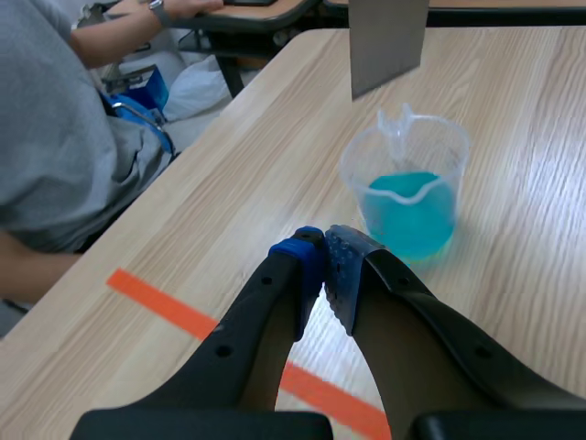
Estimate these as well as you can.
Q1. distance from the grey metal sheet located at (385, 42) to the surface at (197, 121)?
A. 176.2 inches B. 80.8 inches C. 384.0 inches
A1. B. 80.8 inches

Q2. Which one's nearer, the surface at (209, 143) or the grey metal sheet located at (385, 42)?
A. the surface at (209, 143) B. the grey metal sheet located at (385, 42)
A2. B. the grey metal sheet located at (385, 42)

Q3. closer one? the surface at (201, 52) / the surface at (115, 190)
A. the surface at (115, 190) B. the surface at (201, 52)
A3. A. the surface at (115, 190)

Q4. For this photo, is the surface at (197, 121) or the surface at (444, 141) closer to the camera?
A. the surface at (197, 121) B. the surface at (444, 141)
A4. B. the surface at (444, 141)

Q5. distance the surface at (287, 271) and the surface at (201, 52)
A. 94.3 inches B. 24.6 inches C. 48.2 inches D. 12.6 inches
A5. C. 48.2 inches

Q6. Measure the straight-line distance from the surface at (444, 141) to the surface at (115, 190).
A. 22.3 inches B. 47.2 inches
A6. A. 22.3 inches

Q7. From the camera's point of view, which is nearer: the surface at (287, 271) or the surface at (246, 62)?
A. the surface at (287, 271) B. the surface at (246, 62)
A7. A. the surface at (287, 271)

Q8. I want to know how far the surface at (209, 143) is from the surface at (246, 62).
A. 16.8 inches B. 174.5 inches C. 36.7 inches D. 80.0 inches
A8. C. 36.7 inches

